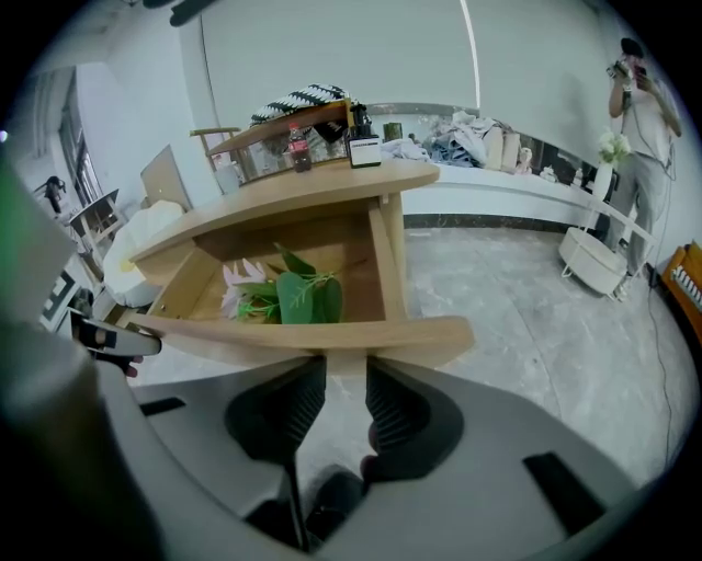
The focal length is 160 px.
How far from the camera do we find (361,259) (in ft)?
0.828

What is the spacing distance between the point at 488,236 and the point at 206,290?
1.343 metres

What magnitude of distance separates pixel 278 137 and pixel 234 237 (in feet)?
2.473

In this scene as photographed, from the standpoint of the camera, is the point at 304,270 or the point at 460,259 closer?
the point at 304,270

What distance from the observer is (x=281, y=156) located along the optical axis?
78.4 cm

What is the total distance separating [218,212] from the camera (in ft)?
0.800

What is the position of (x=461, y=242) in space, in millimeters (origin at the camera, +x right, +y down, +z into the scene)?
(645, -202, 844)

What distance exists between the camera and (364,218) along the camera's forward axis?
33.5cm

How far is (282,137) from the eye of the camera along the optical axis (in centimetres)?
69.9

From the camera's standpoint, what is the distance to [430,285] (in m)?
0.642

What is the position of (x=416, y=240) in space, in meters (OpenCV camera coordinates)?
(0.384, -0.215, 0.908)

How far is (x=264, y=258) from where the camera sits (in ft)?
0.961

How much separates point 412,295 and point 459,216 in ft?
2.351

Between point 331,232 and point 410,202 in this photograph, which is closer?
point 331,232

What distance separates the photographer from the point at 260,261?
0.944 ft

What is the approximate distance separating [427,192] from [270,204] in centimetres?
95.2

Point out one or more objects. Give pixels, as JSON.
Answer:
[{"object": "striped cushion", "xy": [296, 104]}, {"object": "person", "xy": [643, 98]}]

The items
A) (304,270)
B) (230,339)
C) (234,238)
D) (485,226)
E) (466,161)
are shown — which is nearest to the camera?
(230,339)
